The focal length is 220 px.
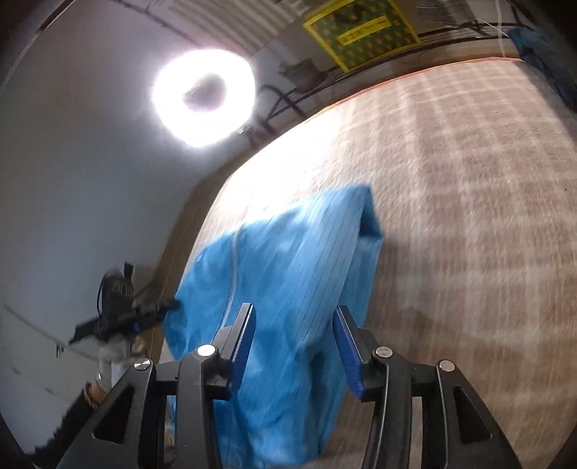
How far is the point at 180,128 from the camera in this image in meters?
0.503

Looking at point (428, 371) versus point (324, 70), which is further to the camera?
point (324, 70)

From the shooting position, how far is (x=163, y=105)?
44.9 cm

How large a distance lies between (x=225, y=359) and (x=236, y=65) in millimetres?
663

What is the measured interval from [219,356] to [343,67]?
2.910 ft

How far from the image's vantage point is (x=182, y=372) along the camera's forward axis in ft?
0.191

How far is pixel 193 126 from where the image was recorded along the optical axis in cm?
51.4

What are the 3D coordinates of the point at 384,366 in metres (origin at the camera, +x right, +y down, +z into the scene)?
(0.034, 0.043, 0.065)

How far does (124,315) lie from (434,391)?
15.85 inches

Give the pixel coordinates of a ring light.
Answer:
(204, 97)

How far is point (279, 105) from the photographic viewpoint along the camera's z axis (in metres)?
0.952

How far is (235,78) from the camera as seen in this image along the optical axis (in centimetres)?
45.9

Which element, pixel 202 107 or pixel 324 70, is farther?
pixel 324 70

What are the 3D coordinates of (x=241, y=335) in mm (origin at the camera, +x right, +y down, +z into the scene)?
(-21, 39, 89)

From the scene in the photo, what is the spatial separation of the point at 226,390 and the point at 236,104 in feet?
2.148

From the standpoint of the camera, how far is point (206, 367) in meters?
0.064

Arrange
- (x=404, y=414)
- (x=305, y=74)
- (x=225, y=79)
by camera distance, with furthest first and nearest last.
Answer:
(x=305, y=74)
(x=225, y=79)
(x=404, y=414)

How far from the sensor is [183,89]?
0.442 m
